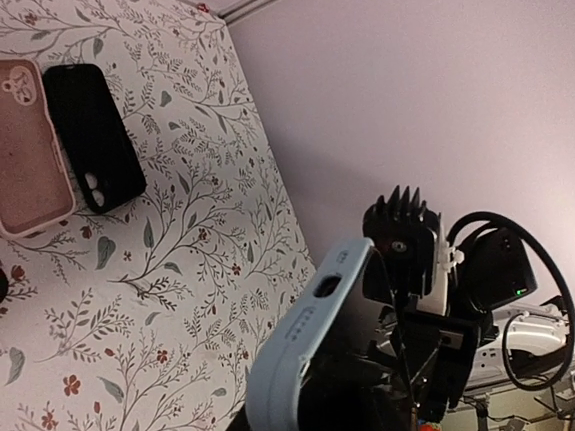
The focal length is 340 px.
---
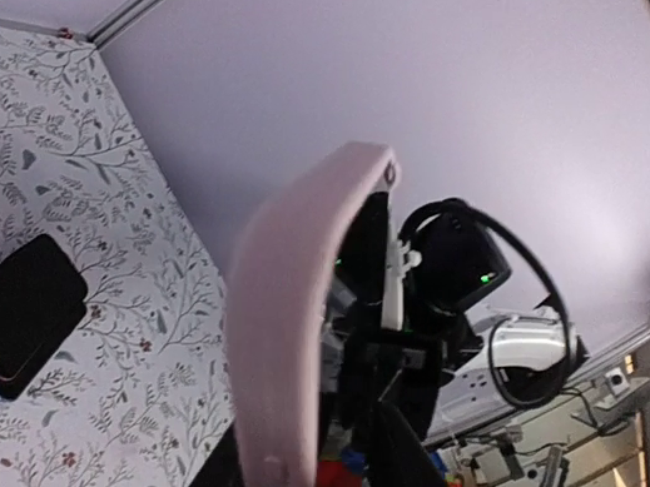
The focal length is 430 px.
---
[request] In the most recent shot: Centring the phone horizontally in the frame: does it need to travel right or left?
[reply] Right.
